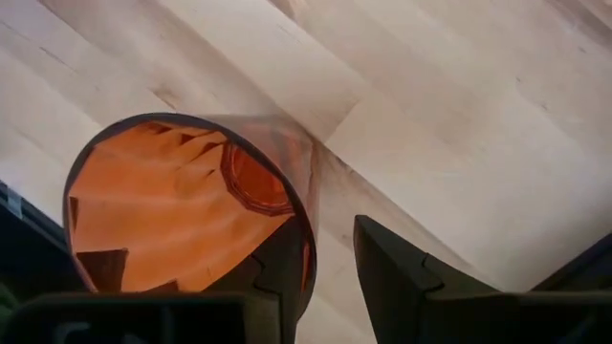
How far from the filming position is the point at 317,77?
0.185 meters

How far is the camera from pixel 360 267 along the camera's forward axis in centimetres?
9.7

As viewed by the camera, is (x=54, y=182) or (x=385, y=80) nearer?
(x=385, y=80)

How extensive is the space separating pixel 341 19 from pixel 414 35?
4.1 centimetres

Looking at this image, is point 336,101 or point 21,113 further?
point 21,113

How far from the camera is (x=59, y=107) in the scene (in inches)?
8.62

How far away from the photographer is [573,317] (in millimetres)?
36

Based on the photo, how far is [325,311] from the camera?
0.234 m

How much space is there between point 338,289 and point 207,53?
18.4 cm

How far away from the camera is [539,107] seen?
0.562 feet

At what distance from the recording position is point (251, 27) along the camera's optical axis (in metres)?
0.182

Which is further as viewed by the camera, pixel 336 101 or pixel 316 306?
pixel 316 306

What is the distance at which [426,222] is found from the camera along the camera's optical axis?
201mm

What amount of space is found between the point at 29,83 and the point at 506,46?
0.308 meters

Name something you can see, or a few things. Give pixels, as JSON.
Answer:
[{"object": "cup", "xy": [182, 220]}]

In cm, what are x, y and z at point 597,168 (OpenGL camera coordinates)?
(16.9, 0.3, -17.6)

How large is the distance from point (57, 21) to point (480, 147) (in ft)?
0.915

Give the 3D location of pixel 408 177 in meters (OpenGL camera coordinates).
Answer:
(0.066, -0.002, -0.194)
